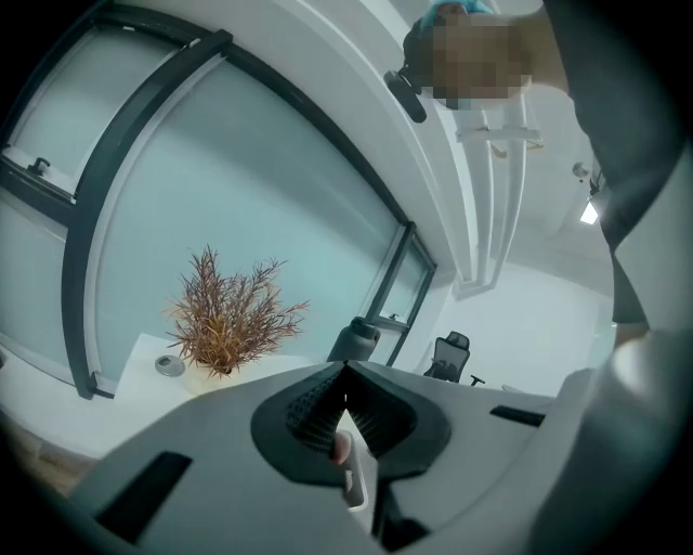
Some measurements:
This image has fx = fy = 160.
How far does the camera sit from the dried plant located at (229, 314) in cm? A rough figure will do. 23cm
How far does the camera sit from the spot at (445, 287) in cm? A rough figure will do. 179cm
How far does the camera sit from the dark jug located at (353, 339) in cm? A rough figure will do. 52cm
How far does the camera sit from the spot at (416, 317) in cm? A rough figure will do. 190cm
How far does the camera sit from the spot at (380, 131) in cm? A rough figure will do. 62cm
How far does the camera sit from the spot at (392, 269) in cm? A rough figure will do. 128cm
